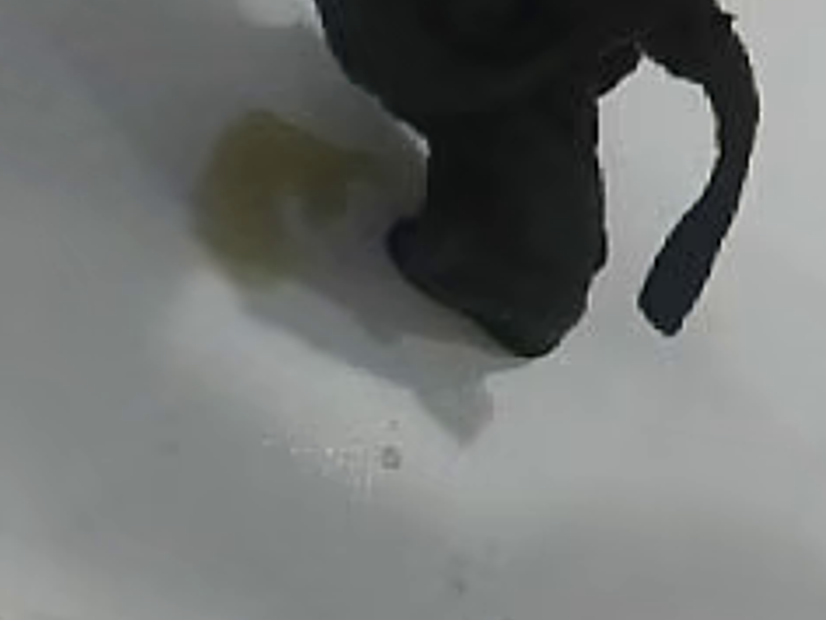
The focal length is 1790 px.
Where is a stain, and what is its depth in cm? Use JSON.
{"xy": [271, 180], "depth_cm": 38.9}
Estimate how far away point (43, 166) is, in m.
0.356
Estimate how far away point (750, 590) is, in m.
0.431
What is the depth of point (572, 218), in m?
0.380
